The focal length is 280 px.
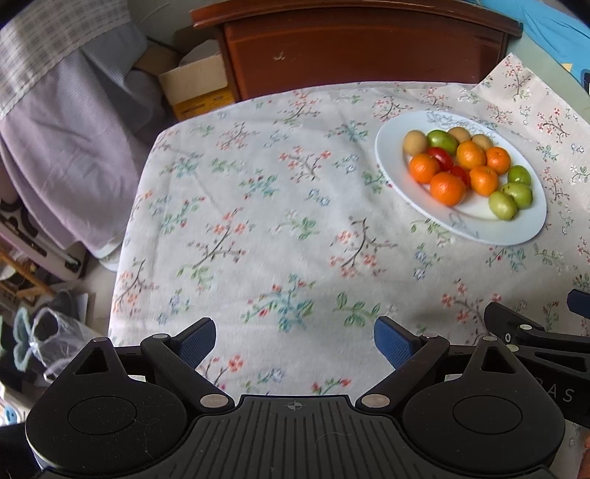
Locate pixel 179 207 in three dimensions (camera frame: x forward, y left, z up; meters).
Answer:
(0.260, 0.119, 0.048)

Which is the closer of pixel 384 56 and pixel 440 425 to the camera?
pixel 440 425

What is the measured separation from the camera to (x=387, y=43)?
0.277 meters

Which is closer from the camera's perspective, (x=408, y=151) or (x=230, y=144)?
(x=408, y=151)

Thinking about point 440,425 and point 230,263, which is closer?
point 440,425

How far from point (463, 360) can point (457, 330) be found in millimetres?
102

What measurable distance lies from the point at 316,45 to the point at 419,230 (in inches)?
10.64

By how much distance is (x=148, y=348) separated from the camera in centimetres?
8.3

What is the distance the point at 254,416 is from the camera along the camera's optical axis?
5.5 cm

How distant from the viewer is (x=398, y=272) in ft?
0.650

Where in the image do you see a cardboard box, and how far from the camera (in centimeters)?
(195, 88), 40.8 centimeters

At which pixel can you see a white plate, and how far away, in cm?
(523, 231), 18.6 cm

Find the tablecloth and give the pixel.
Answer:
[257,228]

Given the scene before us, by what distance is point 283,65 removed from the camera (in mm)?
303

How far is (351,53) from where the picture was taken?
0.963 ft

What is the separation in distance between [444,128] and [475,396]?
320 mm

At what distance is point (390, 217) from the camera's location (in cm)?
22.6

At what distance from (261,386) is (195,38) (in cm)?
77.4

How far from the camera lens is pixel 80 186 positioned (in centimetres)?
39.2

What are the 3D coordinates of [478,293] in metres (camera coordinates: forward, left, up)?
(0.178, -0.141, -0.030)
